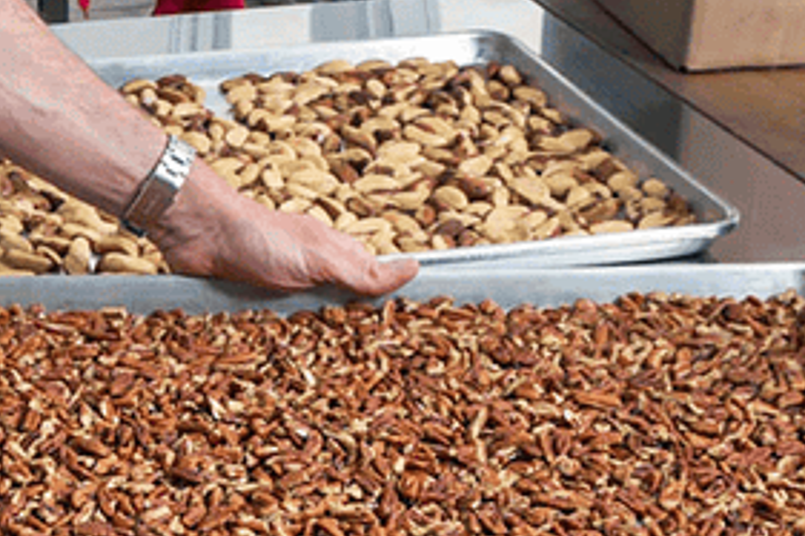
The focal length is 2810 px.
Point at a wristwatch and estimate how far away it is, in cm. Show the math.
Location: (158, 187)
Edges: (133, 233), (187, 144)
Size in pixels = sqrt((187 - 133)**2 + (233 - 144)**2) = 104 px
True size ~ 5.8 cm
Depth = focal length * true size / size in pixels = 2810 * 5.8 / 104 = 156.7 cm
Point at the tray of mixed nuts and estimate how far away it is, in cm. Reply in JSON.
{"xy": [287, 153], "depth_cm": 179.4}
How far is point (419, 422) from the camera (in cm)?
144.1
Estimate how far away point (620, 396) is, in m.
1.471
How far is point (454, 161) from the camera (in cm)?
177.4
